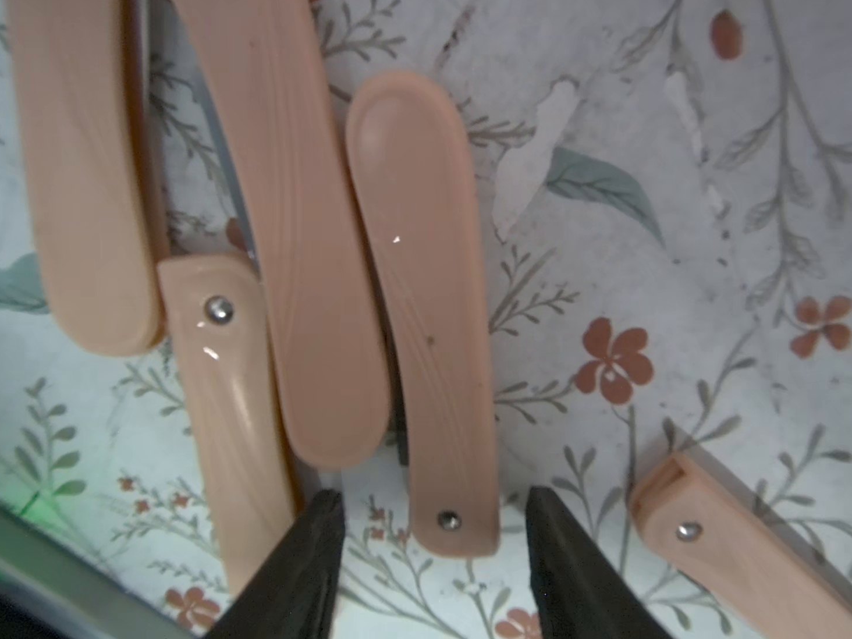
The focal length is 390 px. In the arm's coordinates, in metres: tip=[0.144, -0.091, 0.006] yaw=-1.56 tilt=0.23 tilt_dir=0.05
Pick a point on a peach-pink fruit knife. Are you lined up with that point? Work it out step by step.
Peach-pink fruit knife: at (426, 305)
Going straight down, the gripper lands at: (445, 510)
Gap right in the image: about -0.003 m
Gap up in the image: about 0.050 m
Image right, in the arm's axes = (cos(yaw), sin(yaw)) = (cos(-1.56), sin(-1.56)) = (0.011, -1.000)
Image up, in the arm's axes = (-sin(yaw), cos(yaw)) = (1.000, 0.011)
Move = gap right * image right + gap up * image up = -0.003 * (0.011, -1.000) + 0.050 * (1.000, 0.011) = (0.050, 0.004) m
Goal = tip + move = (0.144, -0.091) + (0.050, 0.004) = (0.194, -0.087) m
Length of the move = sqrt(0.050^2 + 0.004^2) = 0.050 m
Lined up (within 0.02 m)? 0.050 >= 0.02, so no
